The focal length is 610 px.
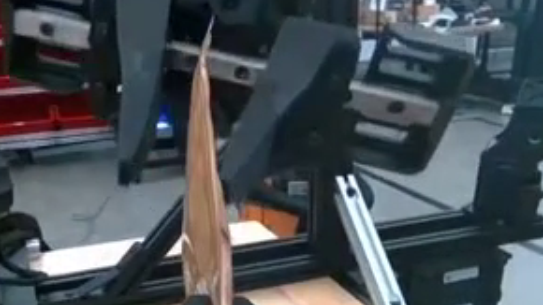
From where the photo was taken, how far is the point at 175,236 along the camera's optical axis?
55.6 centimetres

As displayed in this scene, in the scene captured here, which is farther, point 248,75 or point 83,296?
point 83,296

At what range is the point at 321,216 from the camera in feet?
2.041

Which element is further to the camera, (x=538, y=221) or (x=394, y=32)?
(x=538, y=221)

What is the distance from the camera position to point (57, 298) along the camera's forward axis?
1.722 feet

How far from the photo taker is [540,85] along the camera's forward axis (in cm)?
71.0

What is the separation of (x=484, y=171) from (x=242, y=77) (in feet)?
1.848

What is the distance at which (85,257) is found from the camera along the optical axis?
0.671m

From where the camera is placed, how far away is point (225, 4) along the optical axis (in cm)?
24.5

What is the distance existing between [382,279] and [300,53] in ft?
1.282

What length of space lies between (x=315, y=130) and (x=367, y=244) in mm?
371

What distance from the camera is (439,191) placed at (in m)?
3.371

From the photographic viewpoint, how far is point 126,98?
0.195 m

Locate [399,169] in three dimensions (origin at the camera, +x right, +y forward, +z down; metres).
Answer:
(0.052, 0.265, 0.008)

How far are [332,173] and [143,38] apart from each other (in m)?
0.415

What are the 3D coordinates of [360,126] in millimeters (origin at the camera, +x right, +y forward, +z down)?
(35, 259, -10)

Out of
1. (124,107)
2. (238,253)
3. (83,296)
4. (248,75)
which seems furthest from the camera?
(238,253)
